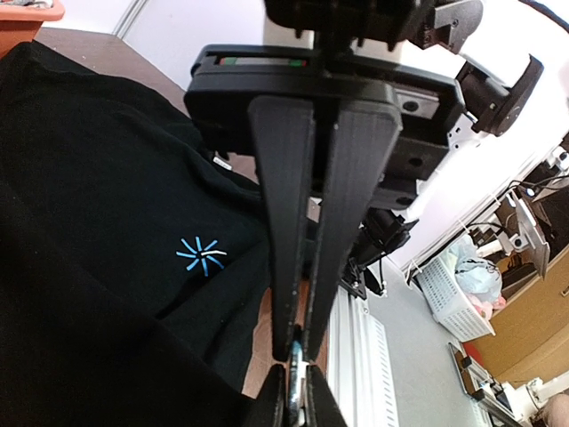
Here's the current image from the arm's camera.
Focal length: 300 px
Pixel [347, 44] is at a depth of 98 millimeters.
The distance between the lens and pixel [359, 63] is 92 millimeters.
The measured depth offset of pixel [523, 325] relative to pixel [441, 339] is 1336 millimeters.
